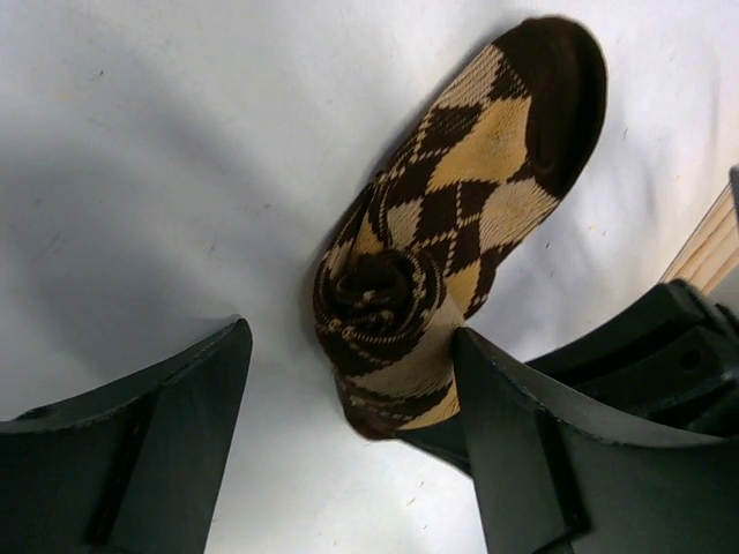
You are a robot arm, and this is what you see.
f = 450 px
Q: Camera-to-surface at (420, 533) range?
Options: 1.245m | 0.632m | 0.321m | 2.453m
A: 0.321m
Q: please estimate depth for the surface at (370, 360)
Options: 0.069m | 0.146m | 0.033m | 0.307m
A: 0.146m
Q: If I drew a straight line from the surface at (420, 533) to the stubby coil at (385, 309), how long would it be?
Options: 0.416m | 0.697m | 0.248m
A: 0.248m
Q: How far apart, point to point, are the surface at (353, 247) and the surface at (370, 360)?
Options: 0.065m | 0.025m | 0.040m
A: 0.040m
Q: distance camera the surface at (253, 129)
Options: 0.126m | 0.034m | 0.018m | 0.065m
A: 0.126m
